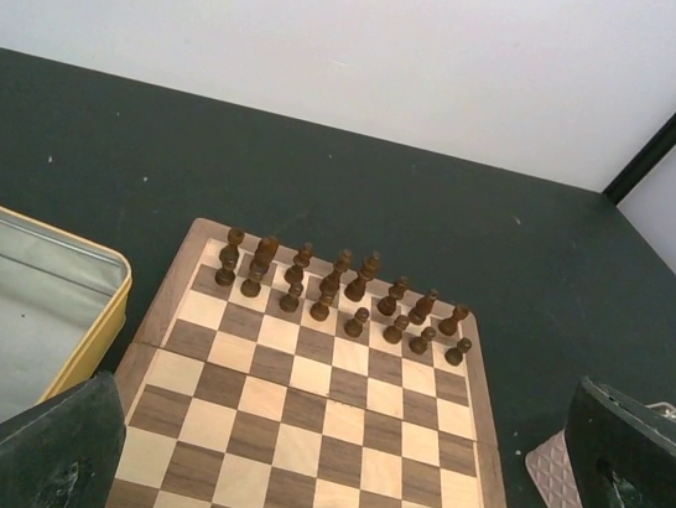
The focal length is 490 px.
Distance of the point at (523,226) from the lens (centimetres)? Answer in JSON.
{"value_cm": 71.2}
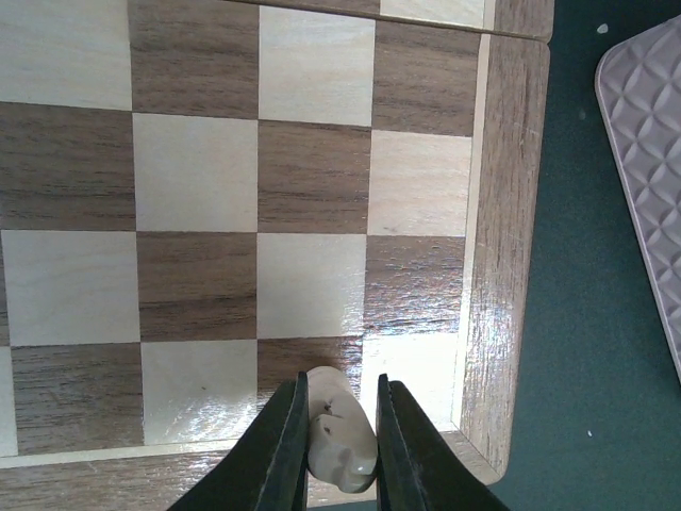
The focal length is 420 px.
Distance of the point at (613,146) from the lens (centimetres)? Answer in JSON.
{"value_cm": 15.9}
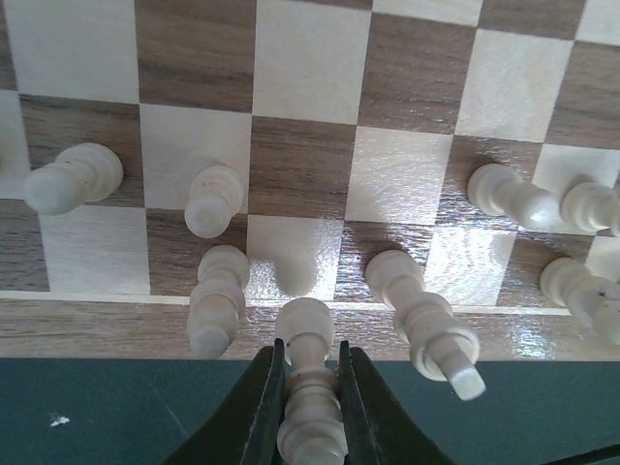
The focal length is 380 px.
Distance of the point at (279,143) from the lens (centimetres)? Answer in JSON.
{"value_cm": 11.1}
